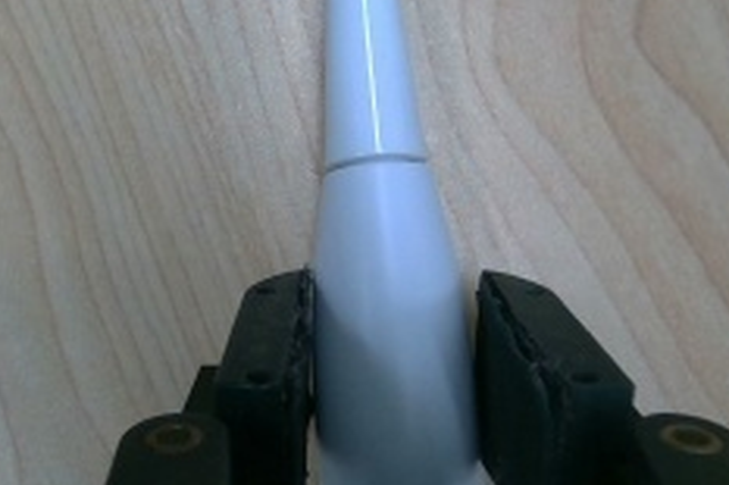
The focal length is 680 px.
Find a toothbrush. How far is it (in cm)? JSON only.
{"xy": [398, 483], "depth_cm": 8.7}
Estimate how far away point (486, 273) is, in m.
0.115
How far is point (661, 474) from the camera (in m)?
0.063
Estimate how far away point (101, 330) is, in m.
0.115
